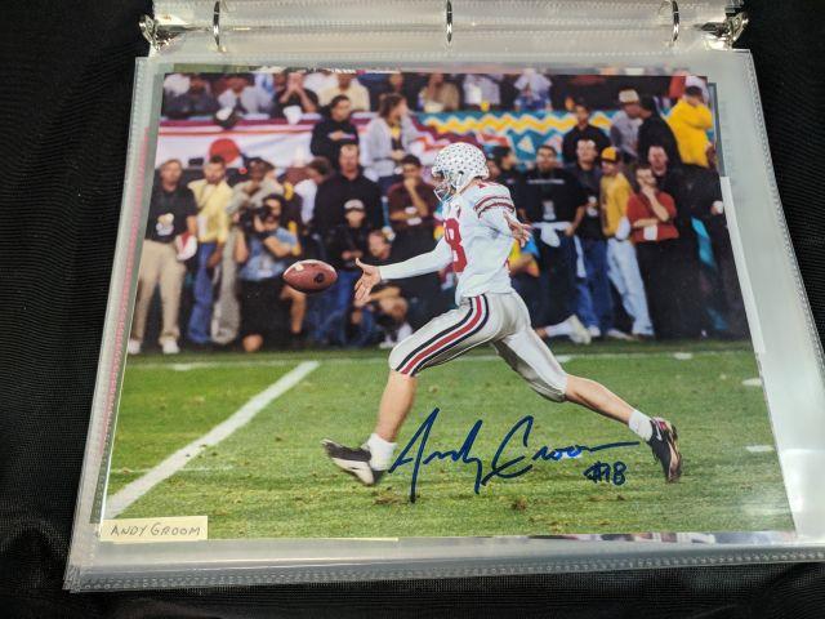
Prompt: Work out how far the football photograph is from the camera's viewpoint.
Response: ~44 cm

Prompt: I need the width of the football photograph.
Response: ~25 cm

